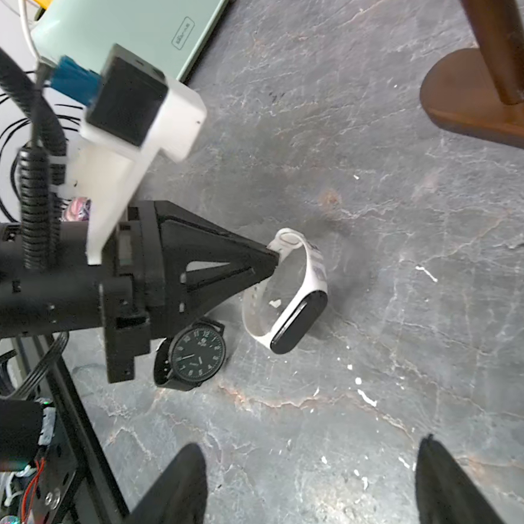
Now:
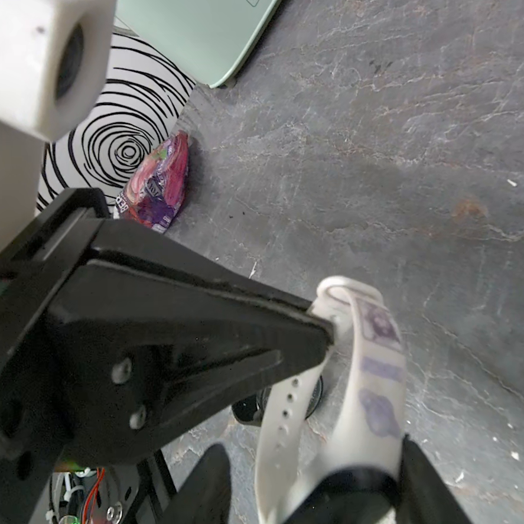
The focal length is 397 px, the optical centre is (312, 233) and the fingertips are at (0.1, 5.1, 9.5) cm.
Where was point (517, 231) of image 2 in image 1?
[358, 211]
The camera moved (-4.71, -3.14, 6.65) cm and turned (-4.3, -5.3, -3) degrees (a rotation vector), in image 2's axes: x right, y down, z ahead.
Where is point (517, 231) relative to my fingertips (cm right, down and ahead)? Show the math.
Match in image 1: (358, 211)
Lens distortion: small
Corrected for the turn = (358, 211) rotated by (4.3, 5.3, 3) degrees = (398, 184)
Shift in x = 398 - 517 = -119 px
Pixels from centre = 398 - 312 = 86 px
Depth = (focal length * move right - pixels from centre * move ahead) / shift = (397 * (-4.71) - 86 * 6.65) / (-119) = (-1869.87 - 571.9) / (-119) = -2441.77 / (-119) = 20.5 cm
Right of the camera = (x - centre x) * depth / focal length = (517 - 312) * 20.5 / 397 = 10.6 cm
Down from the camera = (y - centre y) * depth / focal length = (231 - 233) * 20.5 / 397 = -0.1 cm
From the fingertips = (right, down, depth) - fingertips = (10.6, -0.1, 20.5) - (0.1, 5.1, 9.5) = (10.5, -5.2, 11.0) cm
Between the fingers? no
